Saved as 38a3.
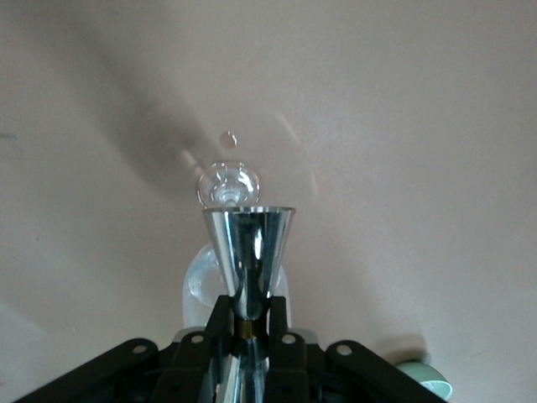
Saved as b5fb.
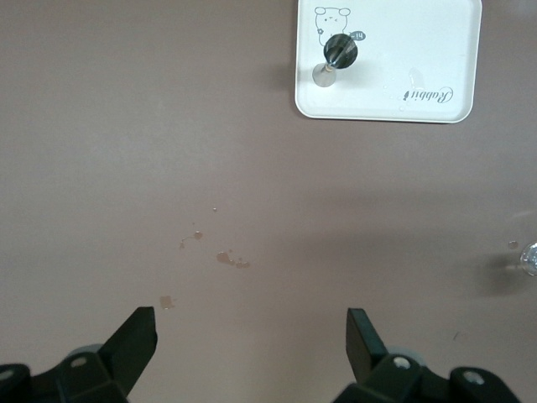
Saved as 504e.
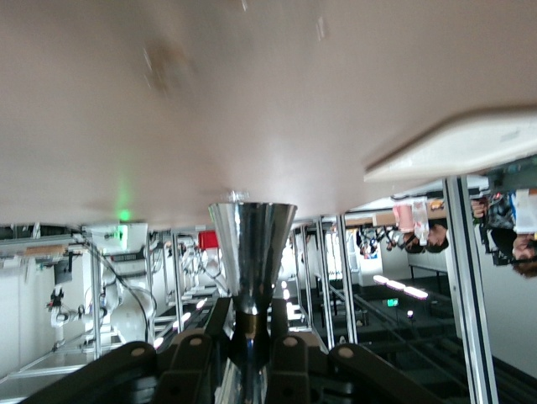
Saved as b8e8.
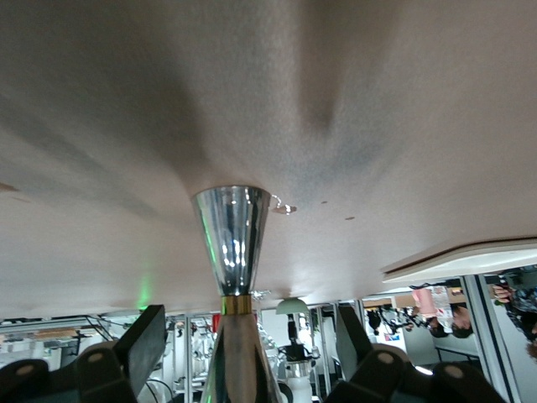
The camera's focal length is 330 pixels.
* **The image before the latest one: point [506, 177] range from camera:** 71.1 centimetres.
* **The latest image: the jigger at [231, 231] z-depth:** 15.1 centimetres.
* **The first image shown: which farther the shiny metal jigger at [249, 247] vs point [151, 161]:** Point [151, 161].
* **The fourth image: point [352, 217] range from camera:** 22.2 centimetres.
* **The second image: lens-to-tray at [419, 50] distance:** 55.3 centimetres.
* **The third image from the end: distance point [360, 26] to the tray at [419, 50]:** 11.0 centimetres.
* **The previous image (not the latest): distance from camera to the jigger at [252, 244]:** 12.7 centimetres.
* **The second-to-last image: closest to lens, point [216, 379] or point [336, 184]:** Point [216, 379].
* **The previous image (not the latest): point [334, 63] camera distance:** 20.6 centimetres.
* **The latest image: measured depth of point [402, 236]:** 29.6 centimetres.
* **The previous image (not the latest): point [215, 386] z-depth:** 12.7 centimetres.
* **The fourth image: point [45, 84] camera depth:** 7.9 centimetres.
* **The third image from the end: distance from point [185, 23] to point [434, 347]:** 73.9 centimetres.
